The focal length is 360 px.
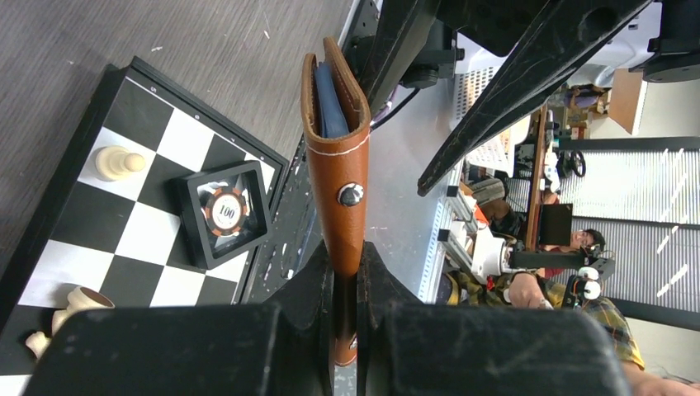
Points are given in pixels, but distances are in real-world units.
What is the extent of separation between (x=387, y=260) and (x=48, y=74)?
513 mm

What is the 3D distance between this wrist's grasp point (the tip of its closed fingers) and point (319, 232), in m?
0.311

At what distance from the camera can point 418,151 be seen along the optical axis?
2.339ft

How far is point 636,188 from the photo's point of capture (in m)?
3.331

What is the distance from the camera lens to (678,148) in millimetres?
3295

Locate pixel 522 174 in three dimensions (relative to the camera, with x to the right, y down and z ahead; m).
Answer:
(1.541, -0.218, 3.167)

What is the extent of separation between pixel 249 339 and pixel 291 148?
384 mm

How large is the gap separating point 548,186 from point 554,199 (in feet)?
0.444

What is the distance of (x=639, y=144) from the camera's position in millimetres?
3438

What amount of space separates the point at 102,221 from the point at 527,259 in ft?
3.515

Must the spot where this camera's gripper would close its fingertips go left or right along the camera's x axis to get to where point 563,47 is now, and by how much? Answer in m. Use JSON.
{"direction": "right", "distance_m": 0.069}

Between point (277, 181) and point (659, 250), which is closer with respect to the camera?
point (277, 181)

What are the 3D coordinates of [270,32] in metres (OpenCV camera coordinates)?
(-0.084, -0.175, 0.372)

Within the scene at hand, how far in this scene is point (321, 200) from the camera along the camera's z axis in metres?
0.091

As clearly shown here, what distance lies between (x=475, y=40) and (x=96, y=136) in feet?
0.726

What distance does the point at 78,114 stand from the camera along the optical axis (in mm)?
235

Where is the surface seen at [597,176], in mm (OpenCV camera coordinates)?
(2446, -226, 3497)

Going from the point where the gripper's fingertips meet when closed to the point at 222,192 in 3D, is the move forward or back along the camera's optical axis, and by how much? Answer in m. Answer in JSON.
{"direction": "forward", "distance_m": 0.127}

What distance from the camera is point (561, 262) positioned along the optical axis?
97.5cm

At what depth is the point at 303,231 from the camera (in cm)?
43.5

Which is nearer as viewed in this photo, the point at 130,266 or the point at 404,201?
the point at 130,266

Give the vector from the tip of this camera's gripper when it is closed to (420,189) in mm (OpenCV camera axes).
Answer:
(32, -22, -1)

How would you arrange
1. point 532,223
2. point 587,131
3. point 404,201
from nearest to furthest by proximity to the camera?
1. point 404,201
2. point 532,223
3. point 587,131

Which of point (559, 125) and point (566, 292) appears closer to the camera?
point (566, 292)

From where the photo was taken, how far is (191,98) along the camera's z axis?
0.859ft

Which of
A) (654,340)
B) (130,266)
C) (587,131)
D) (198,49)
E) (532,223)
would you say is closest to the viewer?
(130,266)

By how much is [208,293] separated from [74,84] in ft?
0.569
